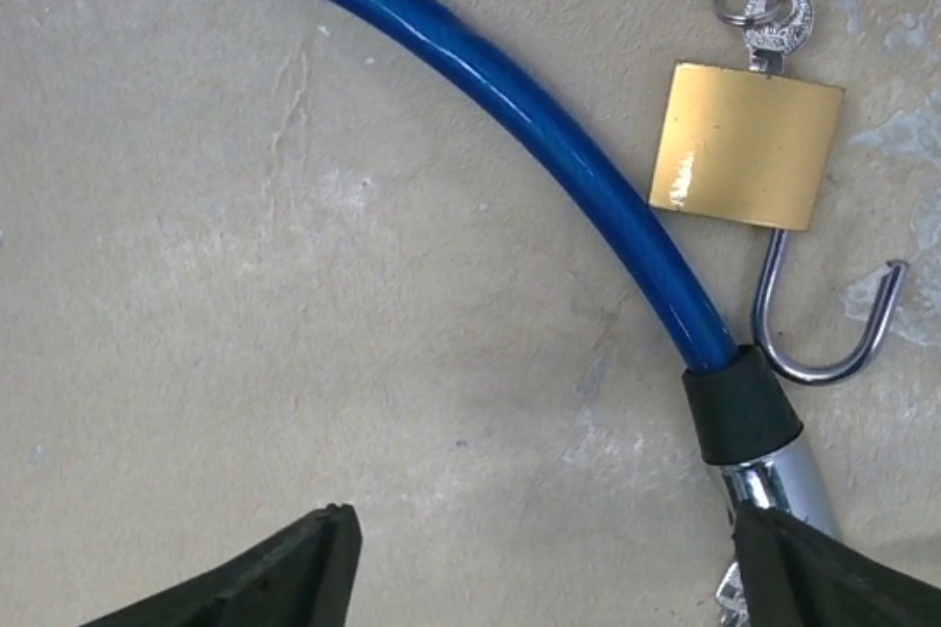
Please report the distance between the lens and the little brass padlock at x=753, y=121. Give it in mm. 161 millimetres from the camera.
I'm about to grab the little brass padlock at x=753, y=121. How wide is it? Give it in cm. I'd estimate 3.6 centimetres.
